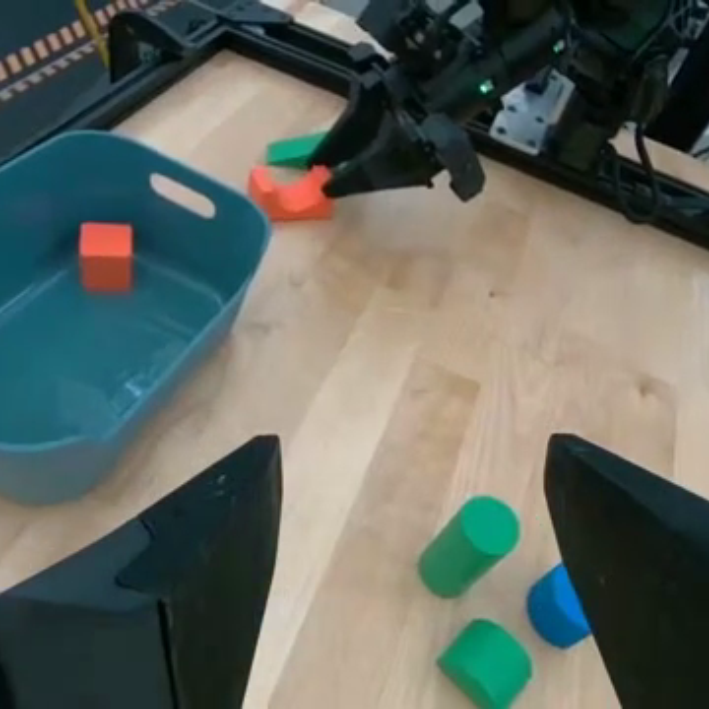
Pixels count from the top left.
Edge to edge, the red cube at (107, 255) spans 3 centimeters.
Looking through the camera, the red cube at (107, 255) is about 39 centimeters away.
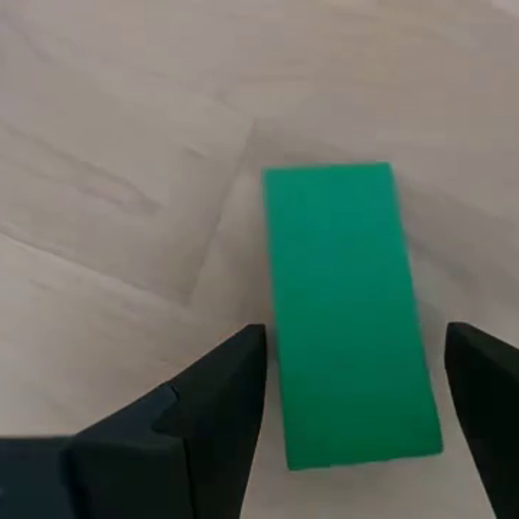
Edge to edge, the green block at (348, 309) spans 3 centimeters.
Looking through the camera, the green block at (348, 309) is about 9 centimeters away.
